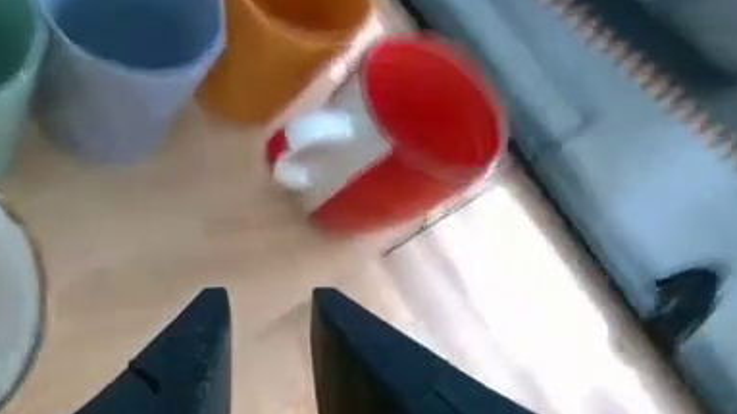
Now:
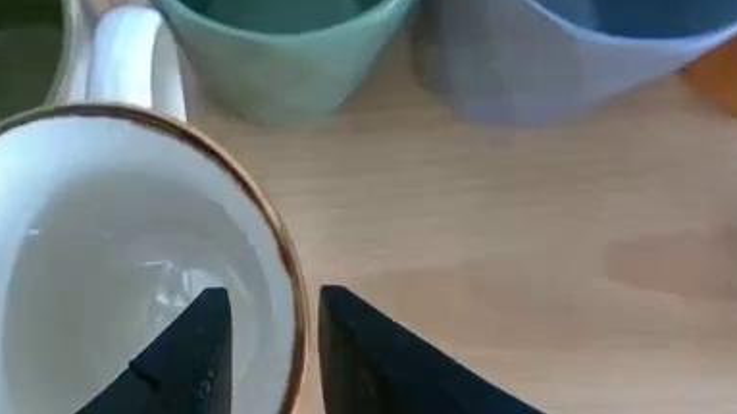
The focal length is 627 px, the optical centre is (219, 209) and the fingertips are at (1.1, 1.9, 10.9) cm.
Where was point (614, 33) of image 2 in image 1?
[149, 68]
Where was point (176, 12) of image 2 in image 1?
out of view
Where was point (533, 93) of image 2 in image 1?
[123, 128]
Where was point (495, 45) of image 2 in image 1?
[89, 99]
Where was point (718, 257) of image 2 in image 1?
[260, 205]
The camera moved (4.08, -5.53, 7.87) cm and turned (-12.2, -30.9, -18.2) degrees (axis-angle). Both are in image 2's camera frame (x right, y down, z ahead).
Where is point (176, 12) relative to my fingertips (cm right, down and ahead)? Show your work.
Match in image 1: out of view, so can't triangulate
Depth ~ 16.1 cm
Right of the camera = (x - centre x) * depth / focal length = (176 - 219) * 16.1 / 627 = -1.1 cm
Down from the camera = (y - centre y) * depth / focal length = (12 - 209) * 16.1 / 627 = -5.1 cm
From the fingertips = (right, down, depth) - fingertips = (-1.1, -5.1, 16.1) - (1.1, 1.9, 10.9) = (-2.2, -7.0, 5.2) cm
Is that point where the fingertips would close? no
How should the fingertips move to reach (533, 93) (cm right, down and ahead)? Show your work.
Match in image 1: (123, 128)
Lens distortion: small
Corrected for the turn = (123, 128) rotated by (12.2, 30.9, 18.2) degrees = (535, 2)
Parallax in y = 2 - 93 = -91 px
Pixels from centre = 2 - 209 = -207 px
Depth = (focal length * move down - pixels from centre * move ahead) / parallax = (627 * (-5.53) - (-207) * 7.87) / (-91) = (-3467.31 - (-1629.09)) / (-91) = -1838.22 / (-91) = 20.2 cm
Right of the camera = (x - centre x) * depth / focal length = (533 - 219) * 20.2 / 627 = 10.1 cm
Down from the camera = (y - centre y) * depth / focal length = (93 - 209) * 20.2 / 627 = -3.7 cm
From the fingertips = (right, down, depth) - fingertips = (10.1, -3.7, 20.2) - (1.1, 1.9, 10.9) = (9.0, -5.6, 9.3) cm
Is that point where the fingertips would close? no
